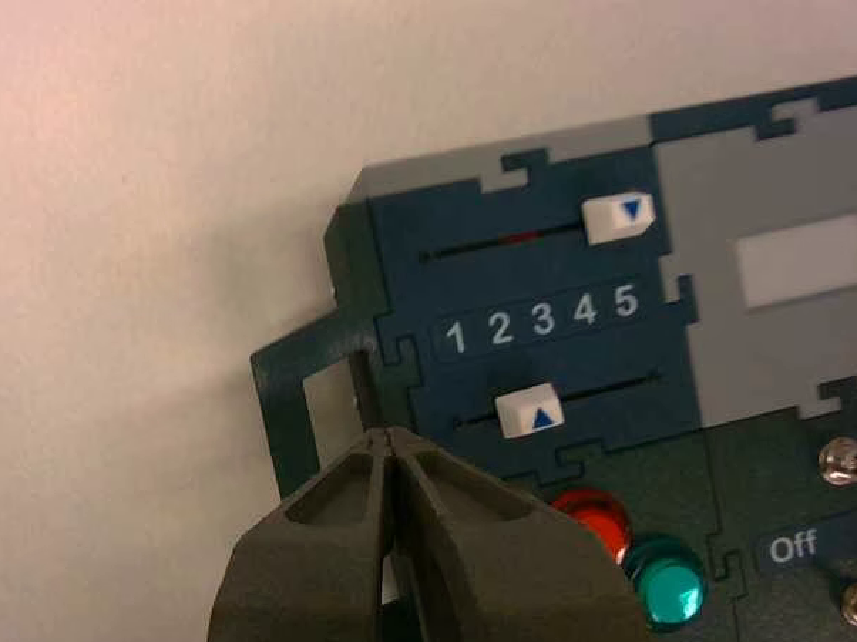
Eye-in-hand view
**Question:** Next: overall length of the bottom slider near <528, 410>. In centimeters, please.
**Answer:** Somewhere around 2.0 cm.

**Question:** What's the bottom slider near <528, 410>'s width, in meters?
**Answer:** I'd estimate 0.014 m.

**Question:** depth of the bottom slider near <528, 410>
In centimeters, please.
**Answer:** The depth is 19.5 cm.

